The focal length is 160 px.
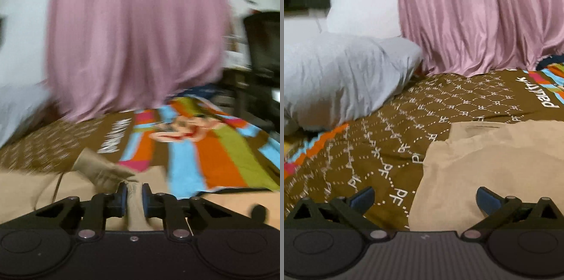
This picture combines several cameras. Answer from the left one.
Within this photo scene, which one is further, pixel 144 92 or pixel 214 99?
pixel 144 92

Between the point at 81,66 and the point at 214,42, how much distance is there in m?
1.220

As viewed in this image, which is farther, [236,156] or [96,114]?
[96,114]

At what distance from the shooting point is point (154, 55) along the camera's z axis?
121.2cm

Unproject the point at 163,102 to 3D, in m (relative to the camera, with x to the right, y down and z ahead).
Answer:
(0.189, -0.301, 1.272)

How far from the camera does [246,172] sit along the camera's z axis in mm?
295

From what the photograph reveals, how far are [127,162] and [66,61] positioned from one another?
1.165m

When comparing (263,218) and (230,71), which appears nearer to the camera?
(263,218)

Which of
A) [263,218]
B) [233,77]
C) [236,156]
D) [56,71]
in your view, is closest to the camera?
[263,218]

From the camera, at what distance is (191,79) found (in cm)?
130.2

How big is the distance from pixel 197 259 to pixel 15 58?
2077 mm

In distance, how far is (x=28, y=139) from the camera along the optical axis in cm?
78.3

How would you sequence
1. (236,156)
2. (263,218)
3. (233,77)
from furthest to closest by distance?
1. (233,77)
2. (236,156)
3. (263,218)

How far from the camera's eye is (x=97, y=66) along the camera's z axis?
1.069 metres

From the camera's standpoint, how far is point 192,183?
1.072 ft

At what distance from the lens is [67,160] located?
1.688 feet

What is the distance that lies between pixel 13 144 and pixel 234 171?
1029mm

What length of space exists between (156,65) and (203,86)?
434 mm

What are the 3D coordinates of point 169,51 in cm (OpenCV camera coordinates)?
(24.7, -74.3, 118.6)

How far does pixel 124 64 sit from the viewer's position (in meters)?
1.157

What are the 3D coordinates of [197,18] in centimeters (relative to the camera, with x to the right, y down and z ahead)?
(53.2, -110.9, 108.1)

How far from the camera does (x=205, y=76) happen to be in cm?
129.7

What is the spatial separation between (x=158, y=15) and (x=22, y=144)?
142.7cm
